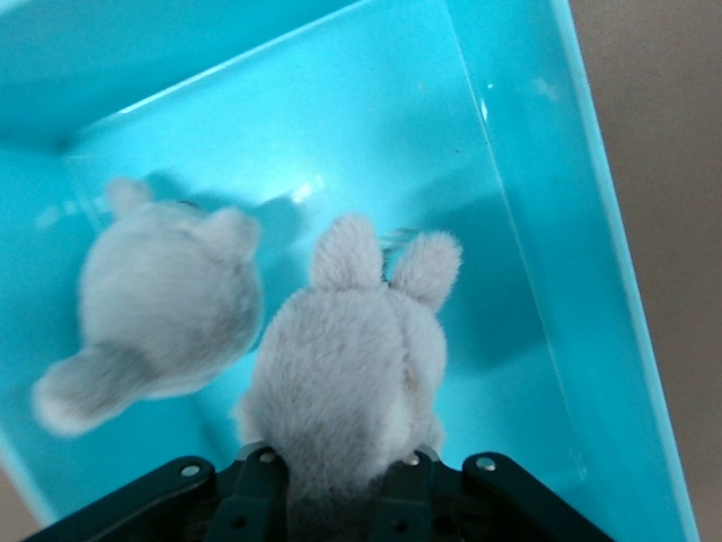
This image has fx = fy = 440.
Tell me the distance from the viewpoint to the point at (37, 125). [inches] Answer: The z-distance from the camera to the point at (37, 125) is 8.6 inches.
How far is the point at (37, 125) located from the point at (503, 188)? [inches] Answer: Measured point to point, the point at (37, 125) and the point at (503, 188) are 9.4 inches apart.
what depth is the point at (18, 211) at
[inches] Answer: The camera's distance to the point at (18, 211) comes out to 8.1 inches.
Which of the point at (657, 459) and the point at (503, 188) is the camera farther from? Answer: For the point at (657, 459) versus the point at (503, 188), the deeper object is the point at (503, 188).
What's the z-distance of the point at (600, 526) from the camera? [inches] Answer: Relative to the camera, the point at (600, 526) sits at a depth of 9.6 inches.
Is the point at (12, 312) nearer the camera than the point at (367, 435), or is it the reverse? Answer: Weighing the point at (12, 312) against the point at (367, 435) for camera distance, the nearer is the point at (367, 435).
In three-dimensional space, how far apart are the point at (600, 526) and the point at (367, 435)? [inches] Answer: The straight-line distance between the point at (600, 526) and the point at (367, 435) is 8.4 inches.
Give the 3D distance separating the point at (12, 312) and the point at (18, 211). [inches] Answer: The distance separating the point at (12, 312) and the point at (18, 211) is roughly 2.0 inches.
